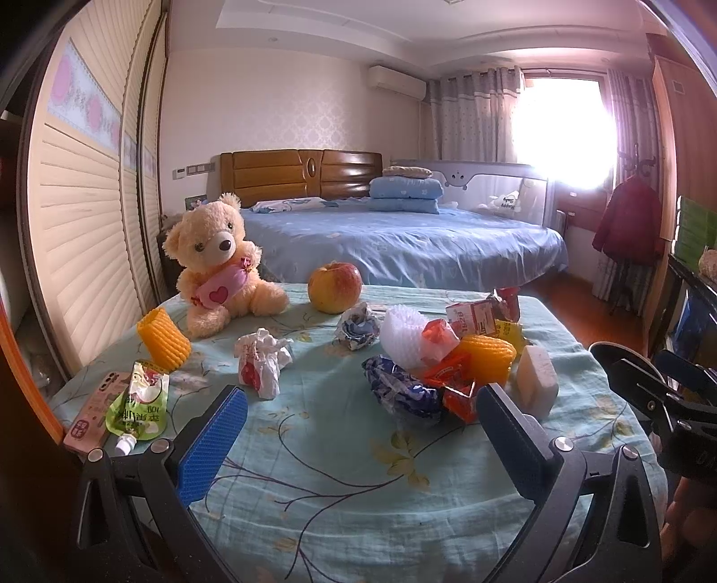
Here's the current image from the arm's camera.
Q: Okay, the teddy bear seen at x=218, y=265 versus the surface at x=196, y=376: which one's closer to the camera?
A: surface at x=196, y=376
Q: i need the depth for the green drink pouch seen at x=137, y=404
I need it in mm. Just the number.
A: 220
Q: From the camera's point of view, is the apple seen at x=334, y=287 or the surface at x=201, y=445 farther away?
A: apple seen at x=334, y=287
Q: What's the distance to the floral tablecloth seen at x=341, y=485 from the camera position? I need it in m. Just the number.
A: 0.203
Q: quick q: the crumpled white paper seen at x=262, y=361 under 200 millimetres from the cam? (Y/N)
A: N
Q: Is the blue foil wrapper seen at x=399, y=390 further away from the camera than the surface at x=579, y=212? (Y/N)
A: N
